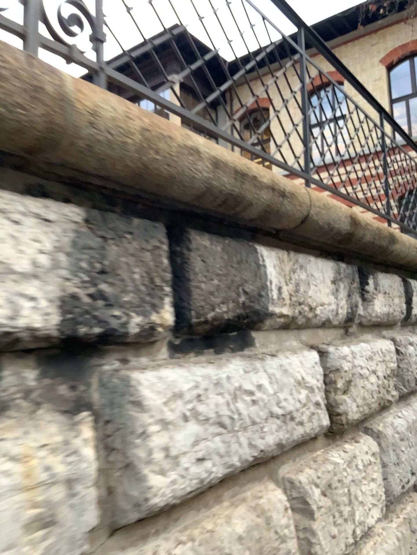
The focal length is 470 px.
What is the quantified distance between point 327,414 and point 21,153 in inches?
64.4

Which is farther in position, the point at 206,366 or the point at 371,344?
the point at 371,344

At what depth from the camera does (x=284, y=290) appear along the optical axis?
6.11 ft

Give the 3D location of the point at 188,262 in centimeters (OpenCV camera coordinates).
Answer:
(-6, -3, 141)

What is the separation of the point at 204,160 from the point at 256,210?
0.39m

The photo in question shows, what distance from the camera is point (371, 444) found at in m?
2.19

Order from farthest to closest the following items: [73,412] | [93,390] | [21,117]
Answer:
1. [93,390]
2. [73,412]
3. [21,117]

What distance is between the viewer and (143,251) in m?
1.25

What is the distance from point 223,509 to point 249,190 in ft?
3.16

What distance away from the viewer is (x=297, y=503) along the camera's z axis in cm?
160

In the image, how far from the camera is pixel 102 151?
1038 millimetres

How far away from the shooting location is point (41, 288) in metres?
0.97

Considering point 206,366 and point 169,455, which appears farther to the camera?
point 206,366

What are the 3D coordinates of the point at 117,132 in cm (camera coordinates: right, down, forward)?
(-20, -31, 104)

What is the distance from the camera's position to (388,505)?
2293 millimetres

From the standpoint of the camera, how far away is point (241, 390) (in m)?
1.45

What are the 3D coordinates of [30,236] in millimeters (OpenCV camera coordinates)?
(-368, -73, 969)

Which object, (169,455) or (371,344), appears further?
(371,344)

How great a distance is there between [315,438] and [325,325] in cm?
53

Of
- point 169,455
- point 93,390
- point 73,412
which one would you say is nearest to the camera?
point 73,412

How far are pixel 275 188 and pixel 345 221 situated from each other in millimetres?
671

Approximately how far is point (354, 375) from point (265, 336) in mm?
621

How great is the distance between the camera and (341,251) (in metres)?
2.44
